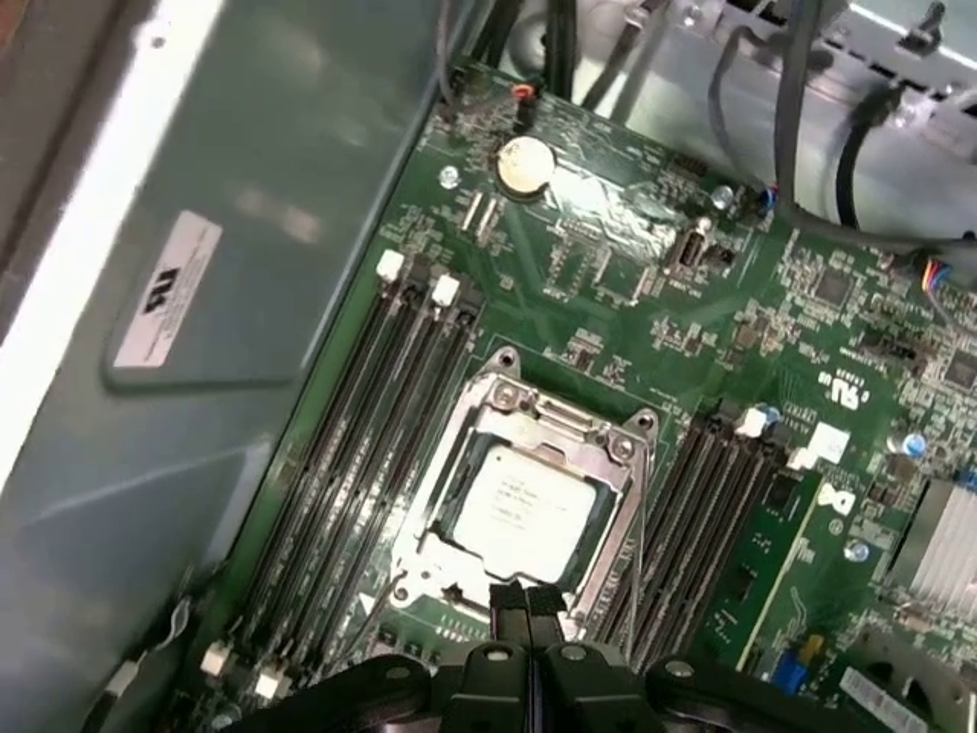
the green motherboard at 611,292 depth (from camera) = 22.2 cm
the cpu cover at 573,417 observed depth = 21.6 cm
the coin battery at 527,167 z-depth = 21.5 cm
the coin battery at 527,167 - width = 2.1 cm
